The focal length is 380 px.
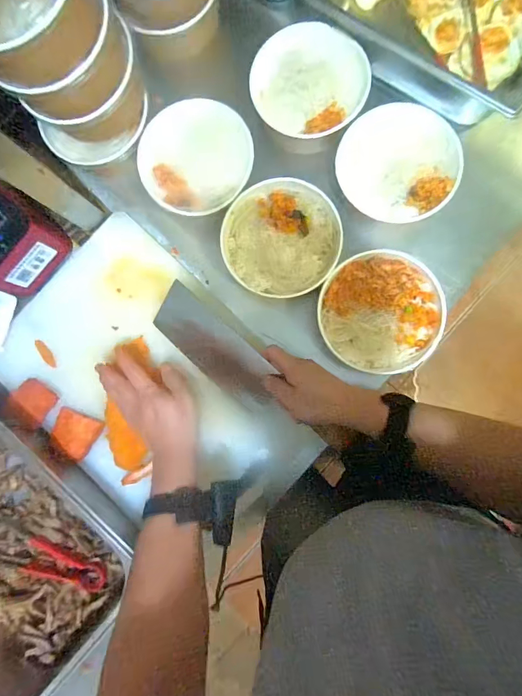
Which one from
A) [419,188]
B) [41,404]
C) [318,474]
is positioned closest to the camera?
[318,474]

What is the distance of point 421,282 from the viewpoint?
50.7 cm

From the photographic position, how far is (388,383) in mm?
1358

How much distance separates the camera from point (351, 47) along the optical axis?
521 mm

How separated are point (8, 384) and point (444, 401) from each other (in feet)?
4.480

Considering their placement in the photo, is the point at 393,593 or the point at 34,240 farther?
the point at 34,240

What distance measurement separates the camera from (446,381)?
1.423 meters

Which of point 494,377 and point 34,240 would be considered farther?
point 494,377

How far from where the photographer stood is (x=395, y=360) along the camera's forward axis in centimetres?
51.0

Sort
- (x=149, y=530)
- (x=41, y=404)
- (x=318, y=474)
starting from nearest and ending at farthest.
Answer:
(x=149, y=530) → (x=318, y=474) → (x=41, y=404)

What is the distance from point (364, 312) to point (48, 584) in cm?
58.4

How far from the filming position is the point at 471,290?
131.6cm

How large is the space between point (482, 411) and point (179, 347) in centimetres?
124.6

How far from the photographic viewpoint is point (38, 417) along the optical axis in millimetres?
565

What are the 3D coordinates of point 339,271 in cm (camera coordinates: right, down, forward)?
(10.5, -10.2, 51.2)

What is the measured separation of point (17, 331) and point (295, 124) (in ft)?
1.666

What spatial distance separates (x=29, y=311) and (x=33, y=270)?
67mm

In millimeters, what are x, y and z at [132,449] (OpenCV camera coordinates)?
(-183, 145, 550)

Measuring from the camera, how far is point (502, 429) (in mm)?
370

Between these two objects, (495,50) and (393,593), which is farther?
(495,50)

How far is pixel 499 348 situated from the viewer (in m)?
1.307

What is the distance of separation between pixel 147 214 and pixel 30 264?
200mm

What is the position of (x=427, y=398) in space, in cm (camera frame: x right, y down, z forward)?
(63.1, 19.2, 146.1)
